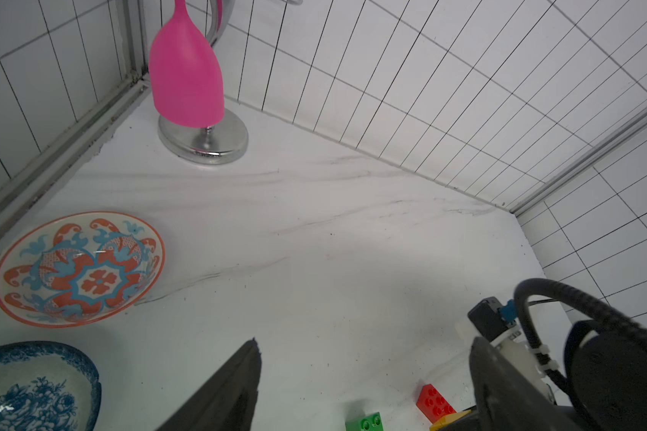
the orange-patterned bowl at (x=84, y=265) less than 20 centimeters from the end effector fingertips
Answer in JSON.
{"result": false}
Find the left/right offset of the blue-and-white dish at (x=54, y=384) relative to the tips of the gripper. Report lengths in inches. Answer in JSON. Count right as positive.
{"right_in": -10.7}
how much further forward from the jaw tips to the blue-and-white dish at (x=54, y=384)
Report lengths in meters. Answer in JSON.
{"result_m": 0.077}
